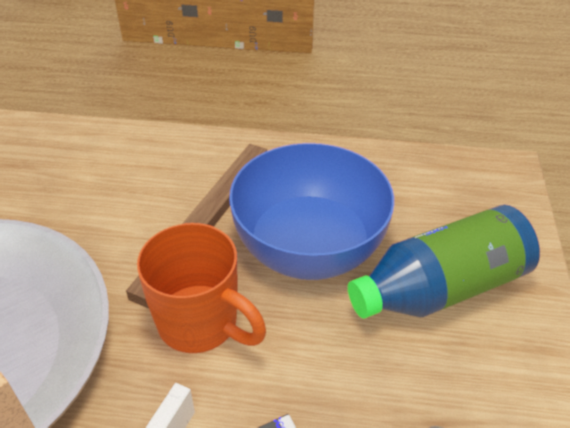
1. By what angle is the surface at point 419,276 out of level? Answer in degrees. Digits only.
44
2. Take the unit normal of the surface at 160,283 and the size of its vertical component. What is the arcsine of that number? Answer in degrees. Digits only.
4
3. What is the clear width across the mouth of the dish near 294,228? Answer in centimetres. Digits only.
13
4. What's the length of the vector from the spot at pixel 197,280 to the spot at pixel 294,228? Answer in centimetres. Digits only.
10
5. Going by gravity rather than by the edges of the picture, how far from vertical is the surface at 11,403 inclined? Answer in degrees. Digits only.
0
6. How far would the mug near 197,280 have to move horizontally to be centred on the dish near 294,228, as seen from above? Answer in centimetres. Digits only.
13
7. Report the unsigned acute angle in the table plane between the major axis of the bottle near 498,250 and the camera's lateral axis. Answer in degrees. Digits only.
25
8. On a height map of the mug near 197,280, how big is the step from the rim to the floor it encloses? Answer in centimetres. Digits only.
7
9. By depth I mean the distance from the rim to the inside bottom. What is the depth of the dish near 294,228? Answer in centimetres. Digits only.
5
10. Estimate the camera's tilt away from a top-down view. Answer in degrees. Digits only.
45
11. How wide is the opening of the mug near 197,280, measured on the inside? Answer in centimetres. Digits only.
7
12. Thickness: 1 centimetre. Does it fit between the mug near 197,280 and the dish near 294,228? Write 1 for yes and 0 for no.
1
